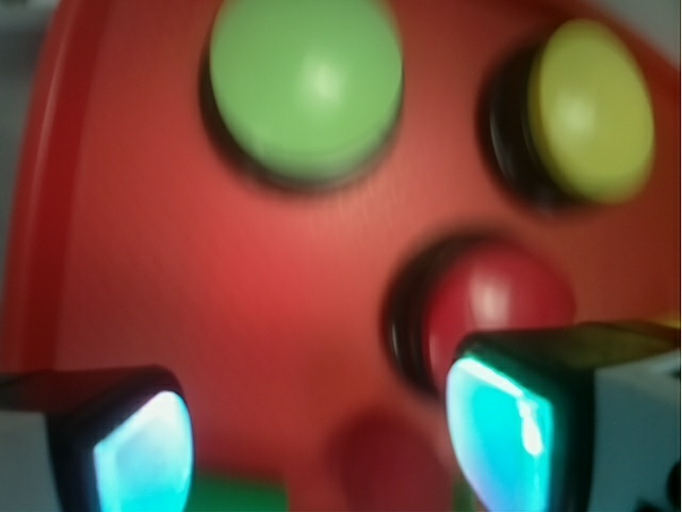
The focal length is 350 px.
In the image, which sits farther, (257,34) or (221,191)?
(221,191)

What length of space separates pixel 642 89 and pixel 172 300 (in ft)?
0.826

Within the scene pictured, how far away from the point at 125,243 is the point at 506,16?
8.92 inches

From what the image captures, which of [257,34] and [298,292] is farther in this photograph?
[298,292]

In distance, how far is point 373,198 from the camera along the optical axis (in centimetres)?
17.4

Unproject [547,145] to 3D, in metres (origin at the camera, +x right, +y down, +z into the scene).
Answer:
(0.099, -0.051, 0.149)

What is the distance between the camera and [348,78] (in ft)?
0.460

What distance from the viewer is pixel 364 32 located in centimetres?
14.2

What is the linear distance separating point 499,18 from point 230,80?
14.8cm

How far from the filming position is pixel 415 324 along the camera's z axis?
0.505 feet

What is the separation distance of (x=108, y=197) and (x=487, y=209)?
18.6cm

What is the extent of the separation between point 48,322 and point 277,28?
0.531 feet

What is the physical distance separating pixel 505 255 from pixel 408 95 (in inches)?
3.65

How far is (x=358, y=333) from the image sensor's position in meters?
0.173

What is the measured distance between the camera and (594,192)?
0.499 feet

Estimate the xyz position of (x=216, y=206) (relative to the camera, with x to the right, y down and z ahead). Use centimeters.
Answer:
(-5.1, -2.6, 16.6)

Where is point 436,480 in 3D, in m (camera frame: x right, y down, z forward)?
(0.053, 0.103, 0.159)

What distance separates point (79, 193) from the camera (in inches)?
6.14

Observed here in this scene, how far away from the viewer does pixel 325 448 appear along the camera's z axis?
17.1cm

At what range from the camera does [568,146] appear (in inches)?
5.83
